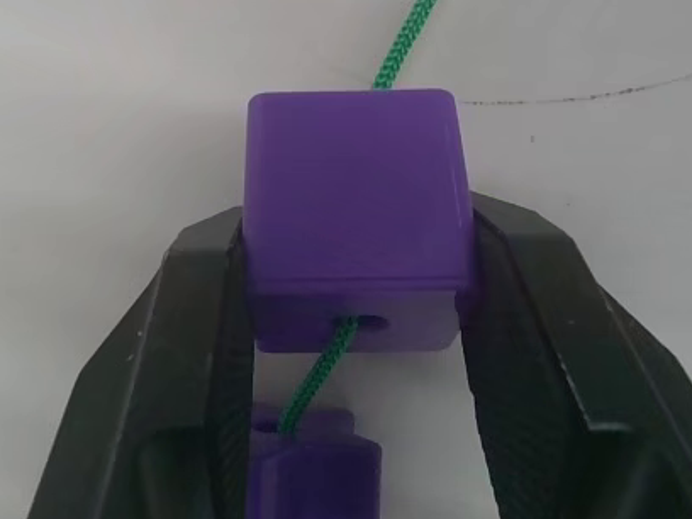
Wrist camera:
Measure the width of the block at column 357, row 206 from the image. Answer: A gripper closing on the block at column 357, row 206 needs an opening of about 2.8 cm.
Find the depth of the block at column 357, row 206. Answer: The distance between the lens and the block at column 357, row 206 is 8.3 cm.
